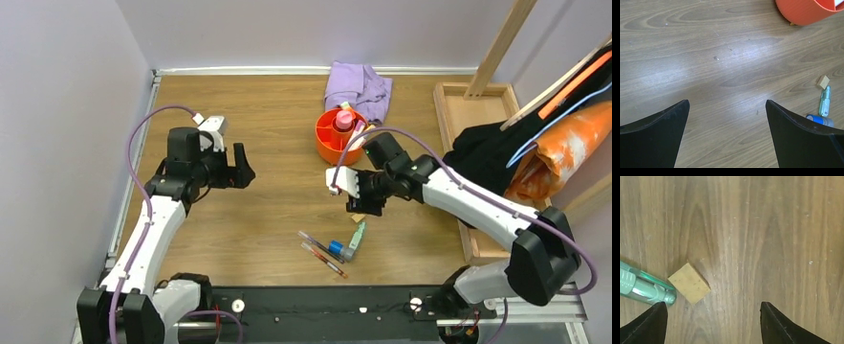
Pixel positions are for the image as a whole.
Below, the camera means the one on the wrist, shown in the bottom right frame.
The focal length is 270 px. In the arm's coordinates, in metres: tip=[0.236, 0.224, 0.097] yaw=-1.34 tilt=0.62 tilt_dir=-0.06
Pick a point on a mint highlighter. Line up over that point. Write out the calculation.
Mint highlighter: pixel (621, 275)
Going straight down, the gripper lands at: (697, 272)
Gap right in the image ≈ -0.060 m
Gap up in the image ≈ 0.002 m
Image right, in the arm's axes = (cos(yaw), sin(yaw)) = (cos(-1.34), sin(-1.34)) = (0.229, -0.973)
Image up, in the arm's axes = (-sin(yaw), cos(yaw)) = (0.973, 0.229)
Move = gap right × image right + gap up × image up = -0.060 × (0.229, -0.973) + 0.002 × (0.973, 0.229) = (-0.012, 0.059) m
Target = tip + move = (0.236, 0.224) + (-0.012, 0.059) = (0.224, 0.283) m
Distance to move = √((-0.012)² + 0.059²) = 0.060 m
Already lined up (within 0.02 m)? 0.060 ≥ 0.02, so no
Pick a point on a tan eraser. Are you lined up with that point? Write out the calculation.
Tan eraser: pixel (688, 283)
Going straight down, the gripper lands at: (697, 272)
Gap right in the image ≈ -0.007 m
Gap up in the image ≈ -0.009 m
Image right, in the arm's axes = (cos(yaw), sin(yaw)) = (cos(-1.34), sin(-1.34)) = (0.229, -0.973)
Image up, in the arm's axes = (-sin(yaw), cos(yaw)) = (0.973, 0.229)
Move = gap right × image right + gap up × image up = -0.007 × (0.229, -0.973) + (-0.009) × (0.973, 0.229) = (-0.010, 0.005) m
Target = tip + move = (0.236, 0.224) + (-0.010, 0.005) = (0.226, 0.229) m
Distance to move = √((-0.010)² + 0.005²) = 0.011 m
Lined up (within 0.02 m)? 0.011 < 0.02, so yes
